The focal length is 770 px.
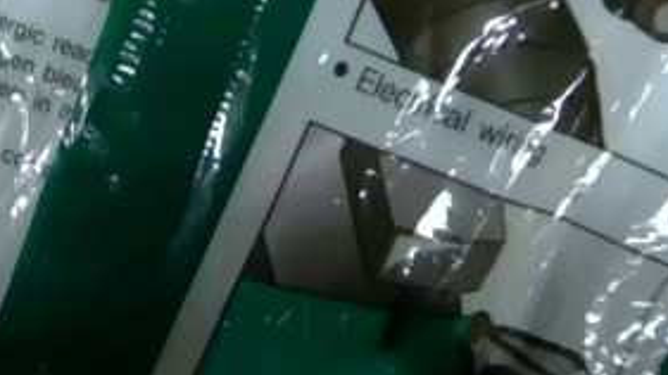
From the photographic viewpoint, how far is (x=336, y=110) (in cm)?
8.5

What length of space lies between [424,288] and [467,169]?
0.01 m

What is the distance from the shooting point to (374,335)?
91 mm

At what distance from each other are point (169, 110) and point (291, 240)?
0.02 m

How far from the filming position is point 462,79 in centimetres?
8.8

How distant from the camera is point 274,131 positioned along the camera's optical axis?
0.08m

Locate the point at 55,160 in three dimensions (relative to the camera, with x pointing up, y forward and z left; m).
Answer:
(0.003, 0.080, 0.030)

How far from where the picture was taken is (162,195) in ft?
0.27

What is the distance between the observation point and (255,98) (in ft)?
0.27

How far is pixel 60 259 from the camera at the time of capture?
82 millimetres

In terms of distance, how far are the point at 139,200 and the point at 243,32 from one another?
2.2 cm

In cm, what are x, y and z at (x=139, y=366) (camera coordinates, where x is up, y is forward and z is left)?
(-2.0, 8.6, 2.2)

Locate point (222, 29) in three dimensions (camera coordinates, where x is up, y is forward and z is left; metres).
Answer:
(0.017, 0.081, 0.012)

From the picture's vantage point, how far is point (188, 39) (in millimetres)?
81

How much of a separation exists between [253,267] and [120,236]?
0.01 metres

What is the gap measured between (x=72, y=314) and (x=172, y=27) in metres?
0.03

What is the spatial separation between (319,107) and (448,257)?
2.2 cm

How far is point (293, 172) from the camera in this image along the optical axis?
0.09 meters
